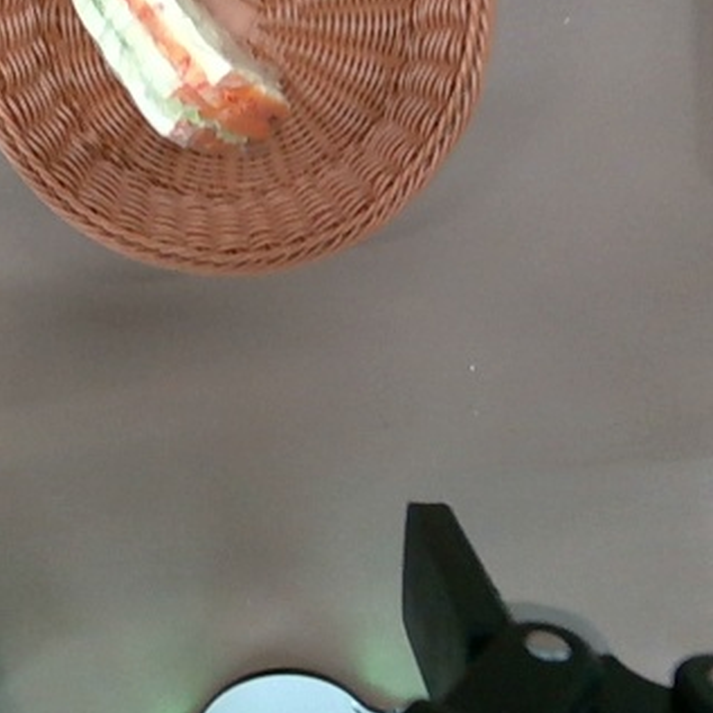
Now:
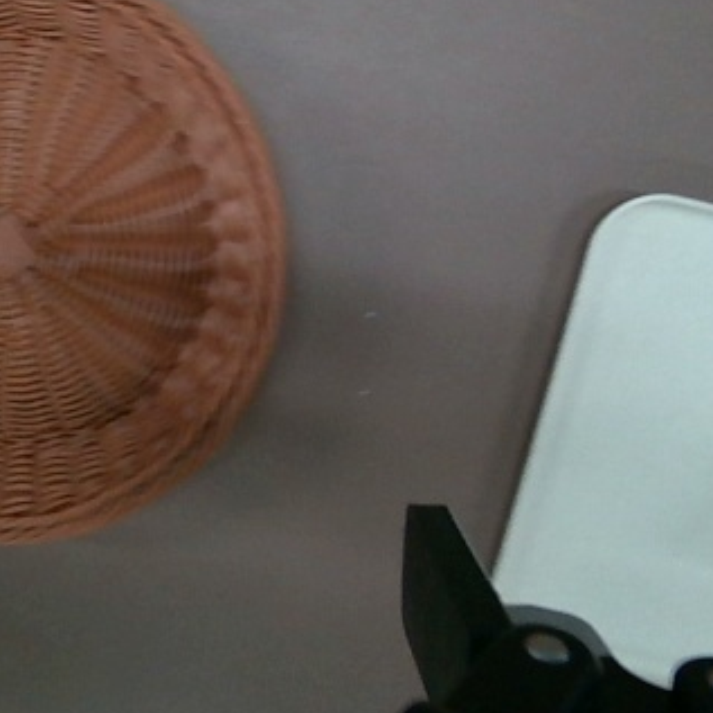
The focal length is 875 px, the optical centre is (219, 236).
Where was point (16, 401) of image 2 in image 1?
[284, 147]
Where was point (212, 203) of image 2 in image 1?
out of view
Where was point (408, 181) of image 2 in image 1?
out of view
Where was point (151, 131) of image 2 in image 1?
out of view
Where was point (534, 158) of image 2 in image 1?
out of view
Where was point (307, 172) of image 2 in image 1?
out of view
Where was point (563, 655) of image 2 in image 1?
on the gripper
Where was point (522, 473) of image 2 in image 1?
out of view
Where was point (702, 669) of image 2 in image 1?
on the gripper
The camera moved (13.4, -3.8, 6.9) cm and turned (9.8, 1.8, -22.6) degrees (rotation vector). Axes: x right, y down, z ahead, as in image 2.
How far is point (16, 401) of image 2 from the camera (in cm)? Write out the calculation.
Match in image 1: (284, 147)
Lens distortion: small
Without the rotation = (284, 147) rotated by (-9.8, -1.8, 22.6) degrees = (257, 320)
Parallax in x = 257 - 16 = 241 px
Pixels from centre = 257 - 219 = 38 px
Depth = (focal length * move right - pixels from centre * move ahead) / parallax = (875 * 13.4 - 38 * 6.9) / 241 = (11725 - 262.2) / 241 = 11462.8 / 241 = 47.6 cm
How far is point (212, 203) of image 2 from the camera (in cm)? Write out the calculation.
Match in image 1: out of view, so can't triangulate
Estimated depth ~ 44.3 cm
